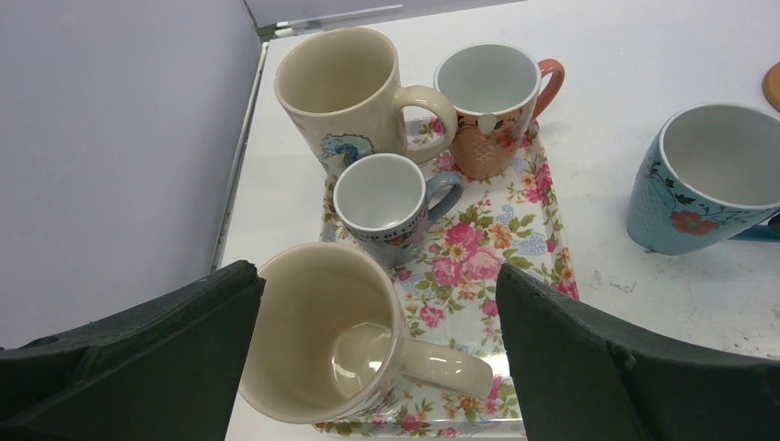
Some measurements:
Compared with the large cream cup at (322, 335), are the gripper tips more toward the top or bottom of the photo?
The gripper tips are nearer the top of the photo than the large cream cup at (322, 335).
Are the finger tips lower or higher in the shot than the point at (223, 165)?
In the shot, the finger tips appear lower than the point at (223, 165).
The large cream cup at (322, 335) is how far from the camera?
About 302 millimetres from the camera.
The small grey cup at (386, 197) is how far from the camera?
About 326 millimetres from the camera.
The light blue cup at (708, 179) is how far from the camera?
About 294 millimetres from the camera.
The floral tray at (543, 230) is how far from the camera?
About 350 millimetres from the camera.
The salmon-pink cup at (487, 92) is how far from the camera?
About 345 millimetres from the camera.
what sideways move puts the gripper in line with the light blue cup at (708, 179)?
Approximately 244 millimetres right.
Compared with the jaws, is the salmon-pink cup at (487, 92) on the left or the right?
From what I can see, right.
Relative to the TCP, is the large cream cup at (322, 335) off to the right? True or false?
false
